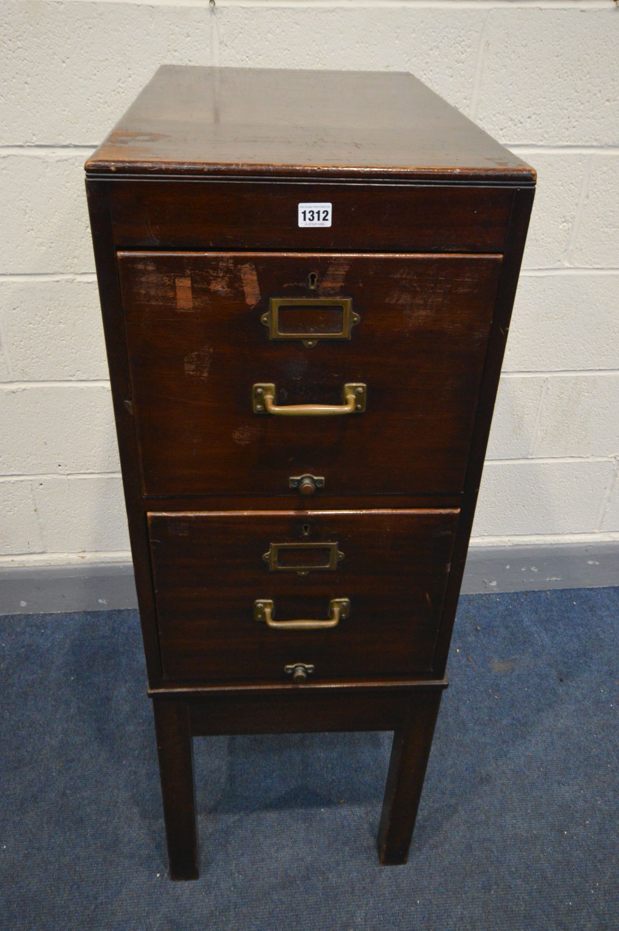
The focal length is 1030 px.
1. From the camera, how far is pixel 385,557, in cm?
I'd say 127.6 cm.
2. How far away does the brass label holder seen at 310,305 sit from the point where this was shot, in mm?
1091 mm or so.
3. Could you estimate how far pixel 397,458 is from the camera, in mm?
I'd estimate 1200 mm.
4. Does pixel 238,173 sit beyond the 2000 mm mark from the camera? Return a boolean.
False
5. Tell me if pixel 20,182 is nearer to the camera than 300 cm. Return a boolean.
True
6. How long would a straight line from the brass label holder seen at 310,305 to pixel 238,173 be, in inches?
6.1 in
